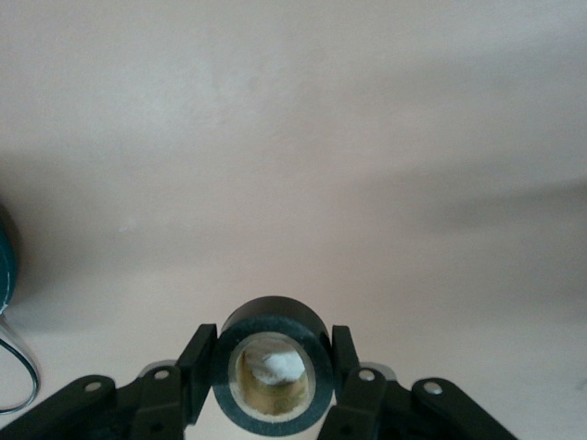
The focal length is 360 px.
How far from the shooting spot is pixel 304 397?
0.490 ft

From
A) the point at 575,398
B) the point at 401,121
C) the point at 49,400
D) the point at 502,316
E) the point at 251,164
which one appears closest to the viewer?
the point at 49,400

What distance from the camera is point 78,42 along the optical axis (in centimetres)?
34.0

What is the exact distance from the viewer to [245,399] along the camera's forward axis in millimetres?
149

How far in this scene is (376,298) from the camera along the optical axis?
0.403m

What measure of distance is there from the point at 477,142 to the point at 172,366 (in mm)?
323

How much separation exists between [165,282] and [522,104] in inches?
16.23

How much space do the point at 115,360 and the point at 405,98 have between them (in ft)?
1.577

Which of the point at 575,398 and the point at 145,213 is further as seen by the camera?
the point at 575,398

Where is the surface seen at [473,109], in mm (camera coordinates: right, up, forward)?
(163, 100, 323)

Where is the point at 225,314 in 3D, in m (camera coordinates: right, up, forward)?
(-0.082, -0.114, 0.433)

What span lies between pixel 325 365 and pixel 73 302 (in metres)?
0.426

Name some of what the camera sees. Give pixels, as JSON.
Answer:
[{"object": "black ring", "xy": [272, 317]}]

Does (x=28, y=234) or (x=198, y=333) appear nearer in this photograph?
(x=198, y=333)

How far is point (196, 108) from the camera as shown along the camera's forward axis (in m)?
0.350

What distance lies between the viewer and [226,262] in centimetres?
40.8

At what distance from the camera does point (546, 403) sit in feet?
1.411

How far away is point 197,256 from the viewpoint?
40.8cm
